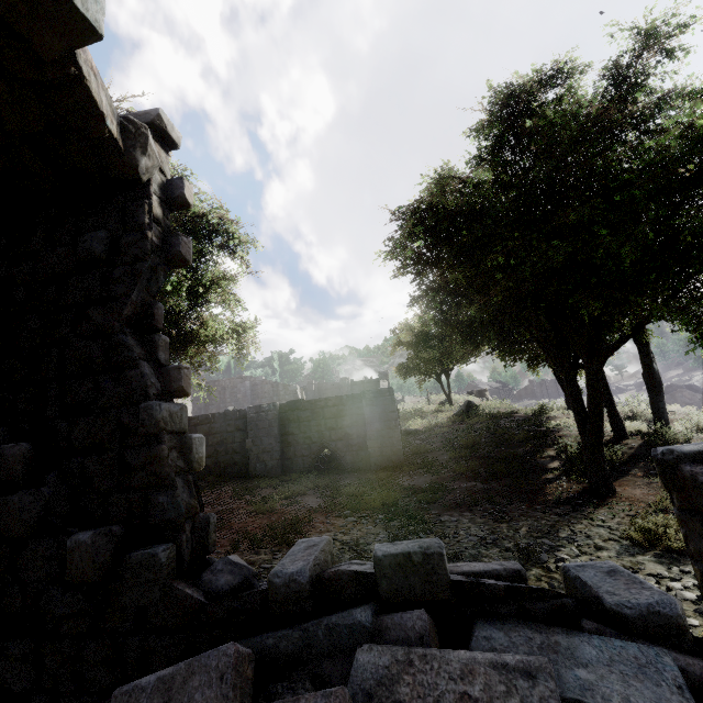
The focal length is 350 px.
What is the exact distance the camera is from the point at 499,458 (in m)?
11.5

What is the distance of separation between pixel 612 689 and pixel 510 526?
19.6 feet

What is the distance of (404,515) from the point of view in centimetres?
848

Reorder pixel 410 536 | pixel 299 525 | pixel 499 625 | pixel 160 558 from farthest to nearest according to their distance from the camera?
pixel 299 525
pixel 410 536
pixel 160 558
pixel 499 625

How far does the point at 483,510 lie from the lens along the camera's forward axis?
8.34 metres

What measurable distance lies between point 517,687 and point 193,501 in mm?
3007

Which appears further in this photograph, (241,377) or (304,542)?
(241,377)

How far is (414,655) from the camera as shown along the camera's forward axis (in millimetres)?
2025

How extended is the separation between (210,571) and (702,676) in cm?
354

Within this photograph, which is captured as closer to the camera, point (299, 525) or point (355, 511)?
point (299, 525)

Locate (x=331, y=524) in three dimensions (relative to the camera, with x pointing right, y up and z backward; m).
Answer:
(-0.47, -4.01, -8.14)

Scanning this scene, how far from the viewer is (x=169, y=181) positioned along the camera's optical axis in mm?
4602

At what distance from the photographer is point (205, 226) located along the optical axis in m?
9.91

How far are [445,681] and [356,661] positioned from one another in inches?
20.7

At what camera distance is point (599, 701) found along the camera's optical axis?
1846 millimetres

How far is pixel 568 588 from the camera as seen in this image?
2992 mm

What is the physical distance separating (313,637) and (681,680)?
2138 millimetres

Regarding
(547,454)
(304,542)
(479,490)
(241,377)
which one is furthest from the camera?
(241,377)

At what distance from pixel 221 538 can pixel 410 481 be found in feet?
20.2

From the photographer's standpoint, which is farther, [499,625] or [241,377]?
[241,377]

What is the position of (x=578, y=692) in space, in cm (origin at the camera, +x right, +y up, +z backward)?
(123, -185, -190)

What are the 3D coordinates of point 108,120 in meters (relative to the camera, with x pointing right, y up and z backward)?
(-2.46, 2.34, -3.55)

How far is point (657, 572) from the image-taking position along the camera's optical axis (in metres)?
5.00
